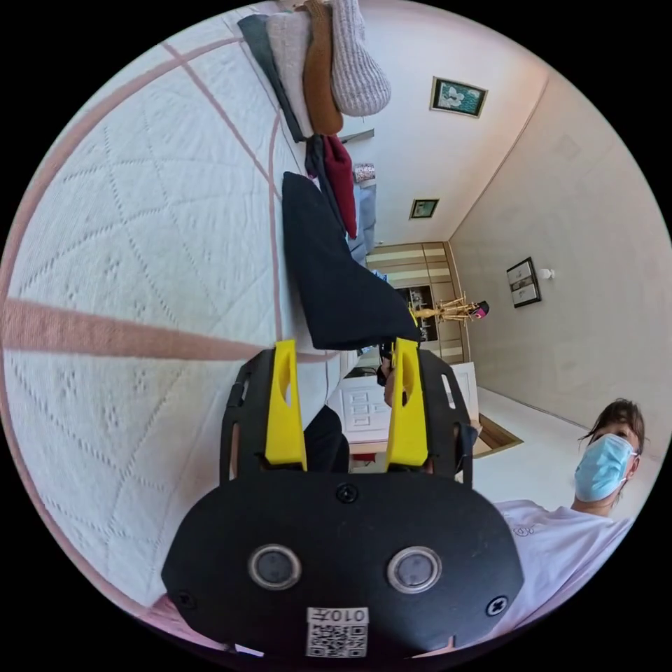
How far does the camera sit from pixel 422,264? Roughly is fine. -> 182 inches
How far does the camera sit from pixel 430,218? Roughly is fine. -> 137 inches
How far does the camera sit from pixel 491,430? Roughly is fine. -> 87 inches
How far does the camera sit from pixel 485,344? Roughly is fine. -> 140 inches
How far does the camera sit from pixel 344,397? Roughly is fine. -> 121 inches
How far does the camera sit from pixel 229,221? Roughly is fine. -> 5 inches
